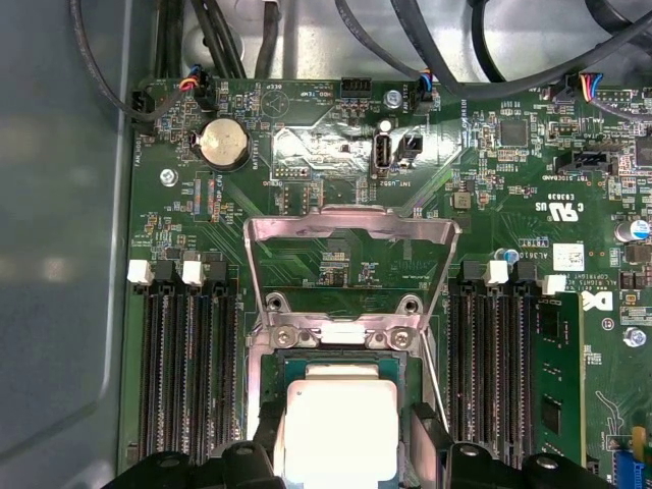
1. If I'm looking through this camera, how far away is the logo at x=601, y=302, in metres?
0.17
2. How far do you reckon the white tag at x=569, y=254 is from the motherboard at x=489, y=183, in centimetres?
4
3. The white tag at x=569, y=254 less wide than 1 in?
yes
